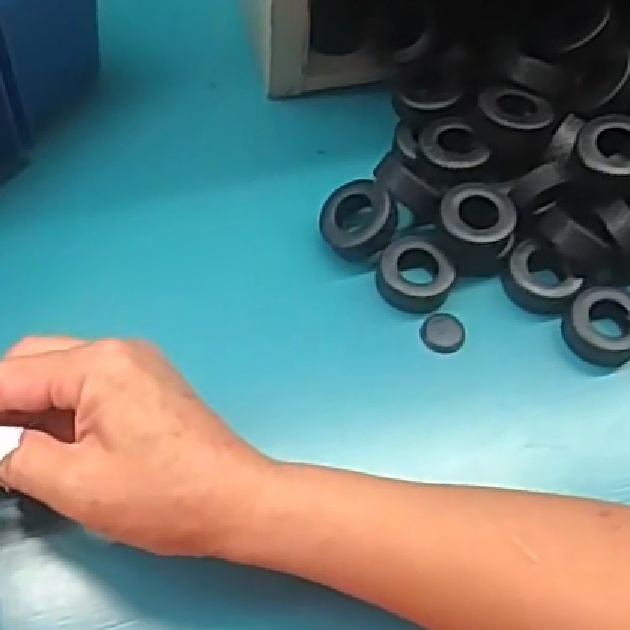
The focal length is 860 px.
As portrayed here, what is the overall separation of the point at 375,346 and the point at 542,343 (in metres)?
0.085

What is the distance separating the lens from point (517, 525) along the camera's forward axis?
1.019 ft

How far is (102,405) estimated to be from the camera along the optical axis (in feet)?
0.975

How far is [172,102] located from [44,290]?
0.139 metres

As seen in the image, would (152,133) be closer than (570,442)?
No

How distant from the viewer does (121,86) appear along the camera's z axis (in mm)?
507

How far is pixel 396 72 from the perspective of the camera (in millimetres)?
495

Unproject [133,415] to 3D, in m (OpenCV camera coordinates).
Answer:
(-0.064, 0.036, 0.295)

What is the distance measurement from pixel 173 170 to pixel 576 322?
0.229m

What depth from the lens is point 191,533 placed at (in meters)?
0.294

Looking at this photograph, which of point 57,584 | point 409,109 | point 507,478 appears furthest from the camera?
point 409,109

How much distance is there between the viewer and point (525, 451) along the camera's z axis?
399mm

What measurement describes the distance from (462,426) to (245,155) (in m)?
0.195

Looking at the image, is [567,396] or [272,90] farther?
[272,90]

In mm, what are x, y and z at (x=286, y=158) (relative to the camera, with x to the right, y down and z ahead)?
(-17, -86, 487)

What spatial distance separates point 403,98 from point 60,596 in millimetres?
318

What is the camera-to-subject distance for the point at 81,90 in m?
0.495

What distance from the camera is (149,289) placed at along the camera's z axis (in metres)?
0.461

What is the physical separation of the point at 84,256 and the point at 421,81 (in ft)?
0.699

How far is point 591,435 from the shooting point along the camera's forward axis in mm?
411

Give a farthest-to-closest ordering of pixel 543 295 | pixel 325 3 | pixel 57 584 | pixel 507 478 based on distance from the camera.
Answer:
pixel 325 3, pixel 543 295, pixel 507 478, pixel 57 584

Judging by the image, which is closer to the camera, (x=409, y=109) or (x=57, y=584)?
(x=57, y=584)

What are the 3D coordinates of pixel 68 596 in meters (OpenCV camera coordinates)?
(-0.103, 0.117, 0.341)
